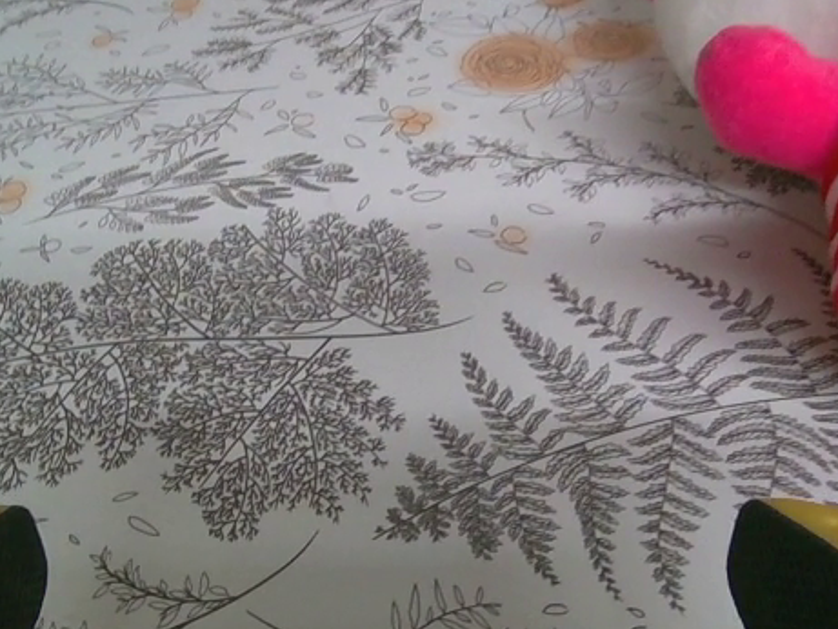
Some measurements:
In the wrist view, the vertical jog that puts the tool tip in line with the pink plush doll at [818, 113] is 3.4 centimetres up.
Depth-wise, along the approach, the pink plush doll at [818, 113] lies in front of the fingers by 10.0 centimetres.
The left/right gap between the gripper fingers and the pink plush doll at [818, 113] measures 10.6 centimetres to the right.
